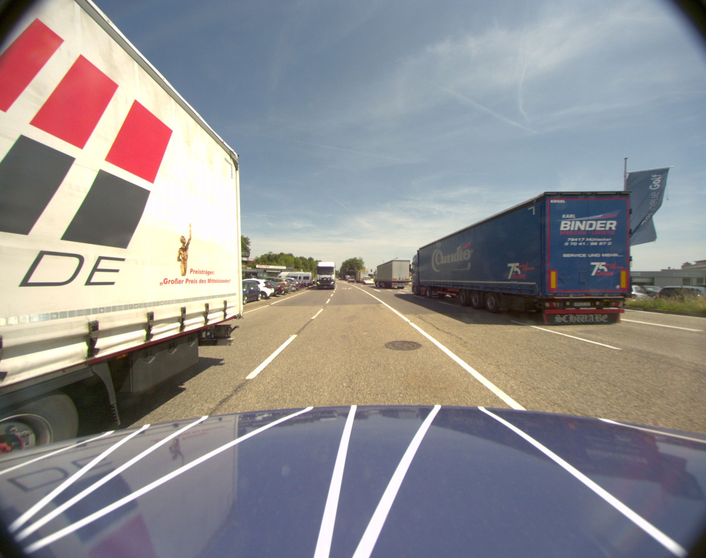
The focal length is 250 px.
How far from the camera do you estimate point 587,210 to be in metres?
6.74

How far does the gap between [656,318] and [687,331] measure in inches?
93.0

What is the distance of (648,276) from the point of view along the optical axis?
6.84 m

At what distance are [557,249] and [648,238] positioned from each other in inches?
98.6

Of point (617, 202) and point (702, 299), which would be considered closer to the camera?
point (617, 202)

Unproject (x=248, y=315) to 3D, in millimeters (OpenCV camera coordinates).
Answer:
(-5058, 1621, 11818)

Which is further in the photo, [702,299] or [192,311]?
[702,299]

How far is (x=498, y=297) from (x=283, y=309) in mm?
10563

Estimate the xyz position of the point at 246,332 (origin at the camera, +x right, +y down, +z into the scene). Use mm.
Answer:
(-3506, 1666, 8090)

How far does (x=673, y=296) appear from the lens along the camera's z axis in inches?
406

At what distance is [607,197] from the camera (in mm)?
6754

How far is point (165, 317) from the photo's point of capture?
2.85m

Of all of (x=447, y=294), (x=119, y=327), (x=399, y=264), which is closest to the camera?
(x=119, y=327)

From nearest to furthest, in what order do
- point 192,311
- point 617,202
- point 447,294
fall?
1. point 192,311
2. point 617,202
3. point 447,294

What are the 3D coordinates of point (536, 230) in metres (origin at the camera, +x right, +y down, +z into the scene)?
(5.59, -1.59, 7.61)

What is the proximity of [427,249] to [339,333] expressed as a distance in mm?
13127

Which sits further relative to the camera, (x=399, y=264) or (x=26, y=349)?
(x=399, y=264)

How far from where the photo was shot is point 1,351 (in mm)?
1488

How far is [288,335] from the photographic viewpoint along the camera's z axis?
759 centimetres

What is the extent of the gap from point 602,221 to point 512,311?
3.76 meters

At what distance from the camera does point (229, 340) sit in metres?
4.39

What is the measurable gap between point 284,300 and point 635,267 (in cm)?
1804

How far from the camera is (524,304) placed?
840cm
